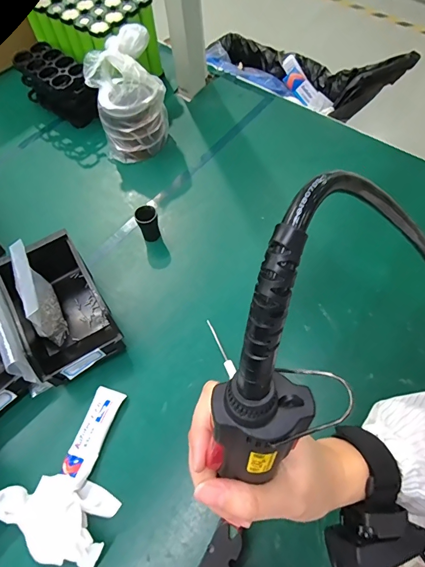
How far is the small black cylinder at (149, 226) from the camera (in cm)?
55.2
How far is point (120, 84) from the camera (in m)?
0.564
